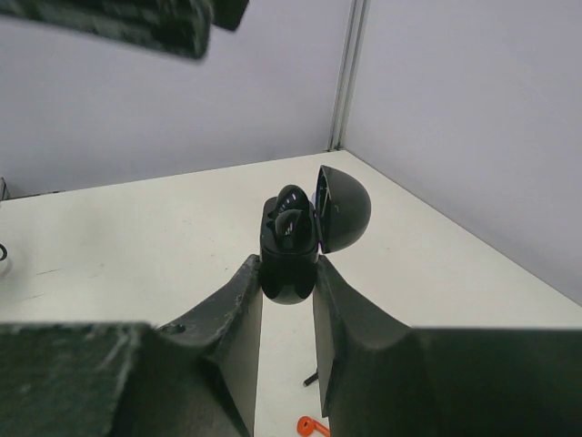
If you stretched a string from the point at (312,319) straight to the point at (355,263), how long would it be, in millimeters? -> 129
If you stretched a string from the point at (70,13) straight to the point at (352,253), how long would it be, in millimeters? -> 500
If you stretched a string from the point at (466,174) straight to the point at (96,288), how long would it be, in millimeters? -> 617
What's the range from the camera to the point at (352,253), in millimeters? -> 545
From this vantage point, how far off is the point at (355,263), in millimeters? -> 525
From where this photo was taken, how far away is the point at (70,13), in millimeters? -> 74
